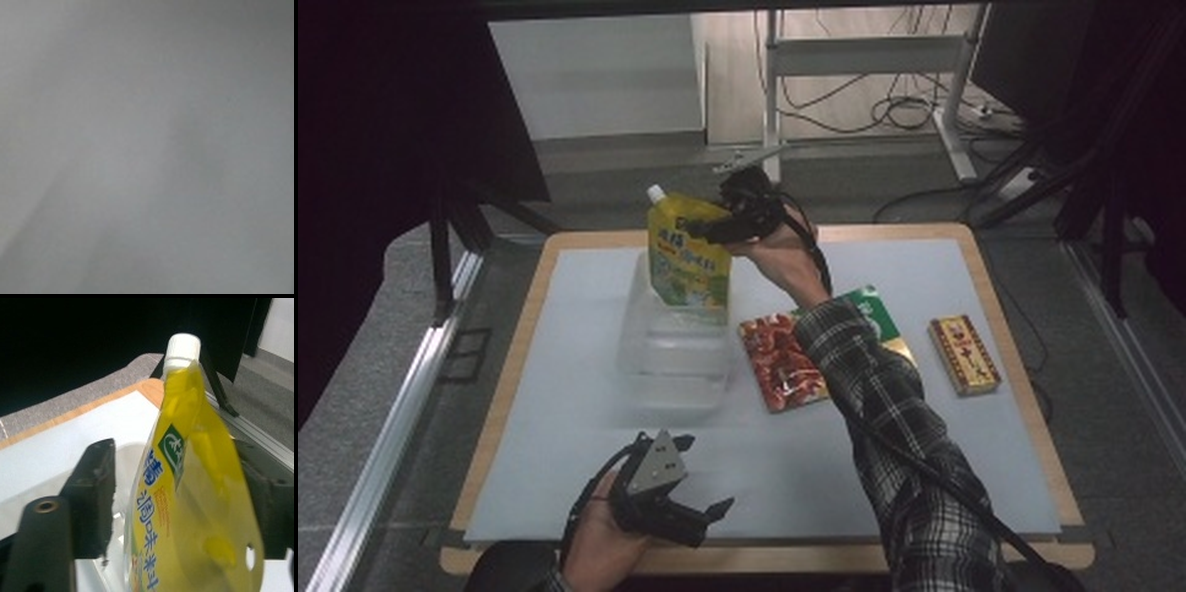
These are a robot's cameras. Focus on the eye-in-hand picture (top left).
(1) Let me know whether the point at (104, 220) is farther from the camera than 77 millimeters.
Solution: yep
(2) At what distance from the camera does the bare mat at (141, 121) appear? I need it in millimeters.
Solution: The depth is 164 millimeters.
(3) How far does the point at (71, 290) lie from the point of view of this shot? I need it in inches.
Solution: 5.1 inches from the camera.
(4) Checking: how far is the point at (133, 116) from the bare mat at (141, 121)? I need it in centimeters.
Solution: That's roughly 0.3 centimeters.
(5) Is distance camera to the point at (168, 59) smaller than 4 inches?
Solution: nope
